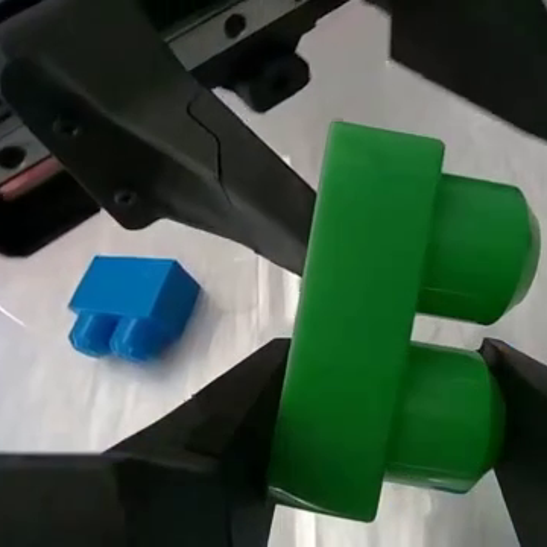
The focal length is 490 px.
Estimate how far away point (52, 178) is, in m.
0.131
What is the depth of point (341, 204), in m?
0.079
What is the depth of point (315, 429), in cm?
7.7
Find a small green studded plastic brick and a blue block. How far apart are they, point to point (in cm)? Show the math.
Small green studded plastic brick: at (426, 234), depth: about 7.7 cm
Blue block: at (134, 297), depth: about 27.5 cm
Gap in the image plane: about 12.3 cm
Depth gap = 27.5 - 7.7 = 19.8 cm
Distance = sqrt(gap in the image plane^2 + depth gap^2) = sqrt(12.3^2 + 19.8^2) = 23.3 cm
